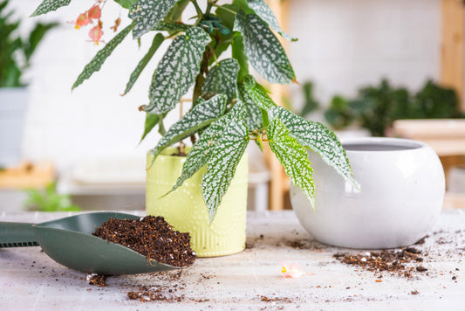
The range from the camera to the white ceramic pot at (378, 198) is 102.6cm.
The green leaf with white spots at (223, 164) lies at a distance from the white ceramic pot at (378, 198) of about 20.4cm.
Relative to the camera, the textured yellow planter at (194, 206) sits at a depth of 104.8cm.
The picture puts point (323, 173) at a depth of 104.7cm.
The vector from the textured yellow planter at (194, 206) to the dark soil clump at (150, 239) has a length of 11.4cm.
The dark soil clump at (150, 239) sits 94.7cm from the camera.
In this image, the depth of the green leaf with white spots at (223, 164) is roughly 94.9cm.
